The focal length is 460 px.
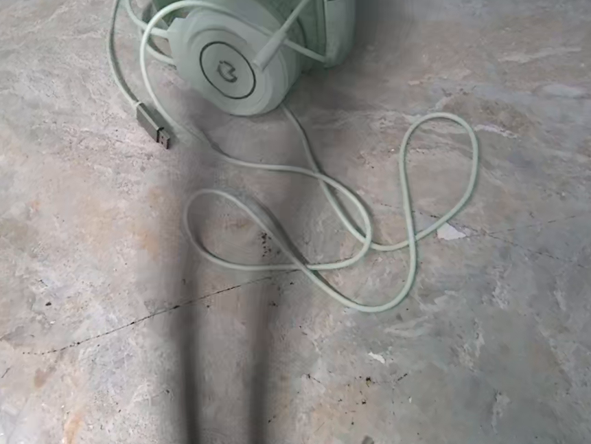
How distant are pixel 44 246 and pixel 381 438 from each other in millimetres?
282

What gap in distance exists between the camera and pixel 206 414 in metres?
0.307

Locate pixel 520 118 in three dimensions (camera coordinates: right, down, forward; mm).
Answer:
(190, -84, 444)

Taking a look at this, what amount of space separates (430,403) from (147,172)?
0.891 ft

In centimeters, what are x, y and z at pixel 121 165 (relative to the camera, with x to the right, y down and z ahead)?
(-15.3, -4.6, 38.8)

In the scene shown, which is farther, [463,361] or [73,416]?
[463,361]

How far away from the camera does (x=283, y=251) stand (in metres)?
0.365

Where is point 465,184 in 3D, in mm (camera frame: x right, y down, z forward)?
(134, -28, 407)

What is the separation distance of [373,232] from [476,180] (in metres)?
0.093

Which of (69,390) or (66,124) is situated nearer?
(69,390)

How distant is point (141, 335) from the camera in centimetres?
32.6

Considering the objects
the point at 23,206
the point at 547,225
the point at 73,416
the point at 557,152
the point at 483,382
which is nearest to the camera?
the point at 73,416

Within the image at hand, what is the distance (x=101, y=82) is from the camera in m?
0.428

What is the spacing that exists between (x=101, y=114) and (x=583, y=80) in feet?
1.442

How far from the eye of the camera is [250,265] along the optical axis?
0.357 m

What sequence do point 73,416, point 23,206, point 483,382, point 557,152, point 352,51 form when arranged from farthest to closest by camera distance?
1. point 352,51
2. point 557,152
3. point 23,206
4. point 483,382
5. point 73,416

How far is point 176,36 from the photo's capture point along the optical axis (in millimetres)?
374

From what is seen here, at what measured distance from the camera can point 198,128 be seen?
1.351 feet

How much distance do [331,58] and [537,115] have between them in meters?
0.195

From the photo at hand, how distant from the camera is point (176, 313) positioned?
335mm

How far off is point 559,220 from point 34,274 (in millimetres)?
412

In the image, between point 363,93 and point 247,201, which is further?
point 363,93

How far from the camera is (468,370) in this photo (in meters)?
0.340
